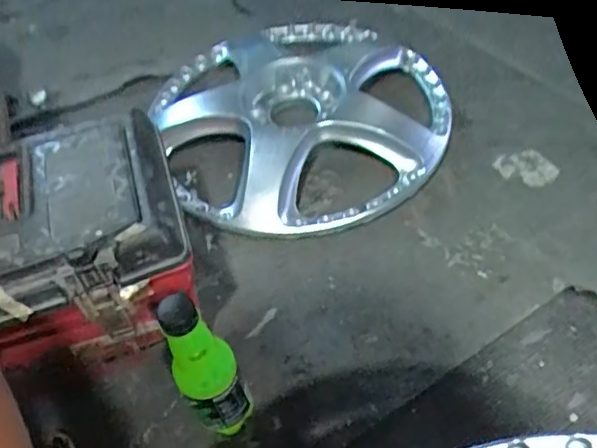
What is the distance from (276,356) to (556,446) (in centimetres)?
35.6

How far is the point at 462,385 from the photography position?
595 mm

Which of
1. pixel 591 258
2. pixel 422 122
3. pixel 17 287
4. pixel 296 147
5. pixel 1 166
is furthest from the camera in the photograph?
pixel 422 122

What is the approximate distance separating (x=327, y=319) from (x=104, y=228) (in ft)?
0.905

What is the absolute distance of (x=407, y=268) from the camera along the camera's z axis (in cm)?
69.7

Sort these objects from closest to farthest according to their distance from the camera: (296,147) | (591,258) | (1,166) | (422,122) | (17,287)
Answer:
(17,287) → (1,166) → (591,258) → (296,147) → (422,122)

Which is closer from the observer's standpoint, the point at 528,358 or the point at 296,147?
the point at 528,358

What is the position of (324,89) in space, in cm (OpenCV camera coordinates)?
(3.8, -19.9, 86.2)

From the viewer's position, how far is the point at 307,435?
58.4 cm

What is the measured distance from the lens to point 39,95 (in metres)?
1.020

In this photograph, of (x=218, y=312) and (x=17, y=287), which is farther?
(x=218, y=312)

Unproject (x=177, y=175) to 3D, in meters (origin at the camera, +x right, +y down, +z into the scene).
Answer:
(-0.168, -0.067, 0.811)

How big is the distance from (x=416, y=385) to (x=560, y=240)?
261mm

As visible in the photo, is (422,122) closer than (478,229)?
No

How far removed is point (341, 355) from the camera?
63.3cm

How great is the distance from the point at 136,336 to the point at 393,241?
31.8cm

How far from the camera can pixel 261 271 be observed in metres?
0.706

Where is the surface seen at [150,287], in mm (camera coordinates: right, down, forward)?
(-134, 58, 529)

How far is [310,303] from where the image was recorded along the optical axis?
0.676m

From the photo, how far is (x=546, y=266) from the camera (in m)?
0.678

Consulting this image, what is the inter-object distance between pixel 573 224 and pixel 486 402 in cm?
26.3

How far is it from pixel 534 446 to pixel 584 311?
0.350 meters

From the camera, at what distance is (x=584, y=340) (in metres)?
0.611
